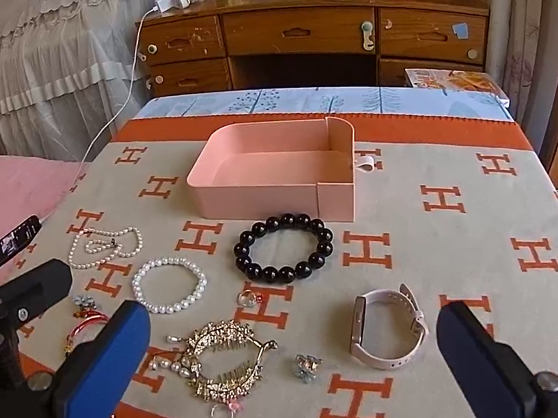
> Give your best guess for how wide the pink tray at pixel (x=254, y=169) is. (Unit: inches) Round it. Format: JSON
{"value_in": 7}
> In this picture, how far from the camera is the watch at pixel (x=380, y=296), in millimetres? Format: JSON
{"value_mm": 287}
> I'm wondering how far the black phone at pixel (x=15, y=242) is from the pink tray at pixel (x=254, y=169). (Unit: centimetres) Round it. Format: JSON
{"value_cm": 57}
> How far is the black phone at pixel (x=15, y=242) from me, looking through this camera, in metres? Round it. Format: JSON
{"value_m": 0.60}
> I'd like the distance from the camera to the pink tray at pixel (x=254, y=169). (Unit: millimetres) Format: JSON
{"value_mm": 452}
